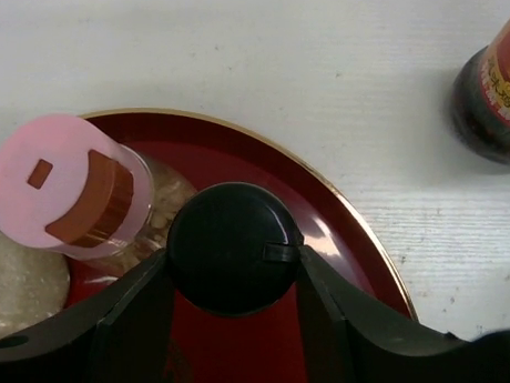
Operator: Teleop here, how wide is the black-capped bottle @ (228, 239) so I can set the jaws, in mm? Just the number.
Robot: 40
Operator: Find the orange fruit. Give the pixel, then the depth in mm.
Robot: no orange fruit in view
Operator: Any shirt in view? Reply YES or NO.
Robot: NO
